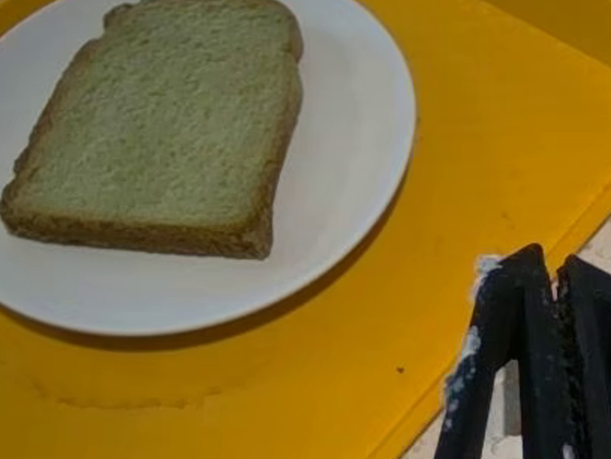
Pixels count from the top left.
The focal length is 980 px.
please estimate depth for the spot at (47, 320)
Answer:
15.0 inches or so.
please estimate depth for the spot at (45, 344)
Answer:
15.6 inches or so.
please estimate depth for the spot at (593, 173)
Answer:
16.1 inches or so.
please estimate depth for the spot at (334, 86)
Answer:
17.4 inches or so.
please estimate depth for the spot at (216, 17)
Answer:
17.9 inches or so.
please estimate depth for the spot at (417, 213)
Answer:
16.1 inches or so.
